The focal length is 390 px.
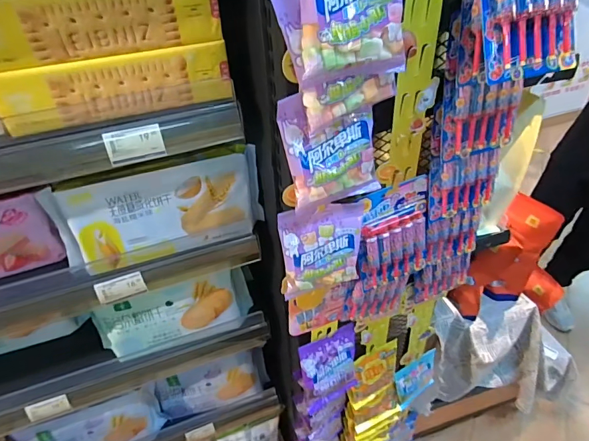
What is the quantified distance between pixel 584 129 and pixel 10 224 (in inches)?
67.04

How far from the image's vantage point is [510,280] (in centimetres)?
115.8

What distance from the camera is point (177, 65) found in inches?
18.24

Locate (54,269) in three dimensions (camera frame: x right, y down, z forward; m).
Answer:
(-0.380, 0.077, 0.616)

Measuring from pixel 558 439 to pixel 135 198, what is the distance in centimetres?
180.7

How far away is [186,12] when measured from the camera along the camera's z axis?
1.429 feet

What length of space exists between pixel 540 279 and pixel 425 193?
2.911ft

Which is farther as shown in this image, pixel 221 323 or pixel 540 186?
pixel 540 186

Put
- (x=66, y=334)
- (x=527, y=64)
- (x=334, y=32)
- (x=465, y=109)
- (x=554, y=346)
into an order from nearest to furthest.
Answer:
(x=334, y=32), (x=527, y=64), (x=465, y=109), (x=66, y=334), (x=554, y=346)

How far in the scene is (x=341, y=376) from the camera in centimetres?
74.4

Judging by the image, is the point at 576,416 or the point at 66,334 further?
the point at 576,416

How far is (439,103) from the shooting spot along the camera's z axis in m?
0.490

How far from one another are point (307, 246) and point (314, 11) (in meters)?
0.290

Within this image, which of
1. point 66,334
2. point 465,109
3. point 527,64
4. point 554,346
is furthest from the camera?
point 554,346

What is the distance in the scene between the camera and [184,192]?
1.890 feet

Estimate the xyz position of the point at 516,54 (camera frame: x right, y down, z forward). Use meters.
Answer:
(0.227, -0.170, 0.399)

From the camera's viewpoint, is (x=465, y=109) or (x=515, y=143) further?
(x=515, y=143)

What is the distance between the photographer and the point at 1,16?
385 millimetres

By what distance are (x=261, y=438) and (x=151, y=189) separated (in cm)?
86.9

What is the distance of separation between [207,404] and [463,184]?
77.4 centimetres

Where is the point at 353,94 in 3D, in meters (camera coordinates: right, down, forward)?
(0.062, -0.133, 0.410)

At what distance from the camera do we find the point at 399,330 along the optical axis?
814 mm

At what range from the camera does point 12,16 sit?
1.271ft
